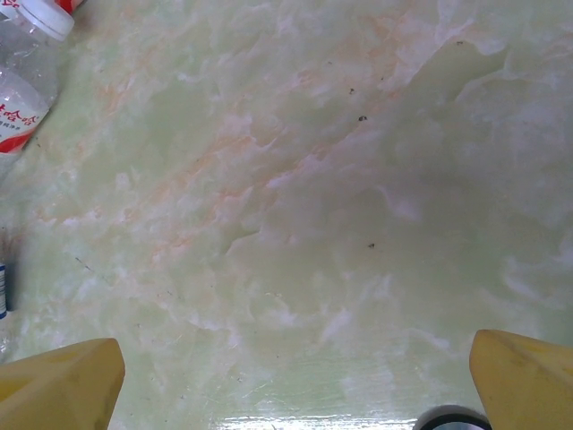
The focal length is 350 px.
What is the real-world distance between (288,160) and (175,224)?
0.09m

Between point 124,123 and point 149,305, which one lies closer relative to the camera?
point 149,305

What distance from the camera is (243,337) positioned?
0.21 meters

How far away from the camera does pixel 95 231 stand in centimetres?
26.0

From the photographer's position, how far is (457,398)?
0.16m

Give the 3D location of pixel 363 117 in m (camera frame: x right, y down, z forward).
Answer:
(0.042, -0.055, 0.196)

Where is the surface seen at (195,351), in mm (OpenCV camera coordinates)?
(-59, 85, 218)

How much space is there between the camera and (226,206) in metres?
0.22

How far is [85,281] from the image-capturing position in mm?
258

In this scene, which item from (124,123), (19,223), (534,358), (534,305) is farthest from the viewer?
(19,223)

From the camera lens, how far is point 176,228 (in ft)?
0.77

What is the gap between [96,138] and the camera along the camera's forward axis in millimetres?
271

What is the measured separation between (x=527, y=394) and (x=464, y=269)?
105 millimetres

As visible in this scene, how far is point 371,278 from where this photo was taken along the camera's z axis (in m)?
0.18

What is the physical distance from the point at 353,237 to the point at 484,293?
0.225ft

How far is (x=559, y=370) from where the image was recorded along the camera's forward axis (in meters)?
0.07

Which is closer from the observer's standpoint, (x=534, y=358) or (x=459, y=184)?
(x=534, y=358)

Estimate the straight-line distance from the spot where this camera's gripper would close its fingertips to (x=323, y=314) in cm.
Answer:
10.2

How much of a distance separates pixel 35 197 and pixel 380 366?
0.30 meters

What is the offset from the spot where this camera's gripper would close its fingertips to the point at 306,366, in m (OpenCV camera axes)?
(0.008, 0.047, 0.099)

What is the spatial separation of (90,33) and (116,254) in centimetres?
18.9

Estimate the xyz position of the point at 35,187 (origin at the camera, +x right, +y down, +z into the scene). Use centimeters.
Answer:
(-21.4, -2.4, 29.1)

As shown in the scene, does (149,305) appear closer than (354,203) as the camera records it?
No

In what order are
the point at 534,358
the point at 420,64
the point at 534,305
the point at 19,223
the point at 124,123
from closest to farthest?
the point at 534,358
the point at 534,305
the point at 420,64
the point at 124,123
the point at 19,223

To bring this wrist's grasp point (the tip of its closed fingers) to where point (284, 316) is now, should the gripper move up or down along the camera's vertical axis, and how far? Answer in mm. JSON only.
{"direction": "down", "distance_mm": 21}

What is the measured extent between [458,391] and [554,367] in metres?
0.11

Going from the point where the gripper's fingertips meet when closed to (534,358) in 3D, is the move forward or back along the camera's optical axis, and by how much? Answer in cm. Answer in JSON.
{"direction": "back", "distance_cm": 2.1}
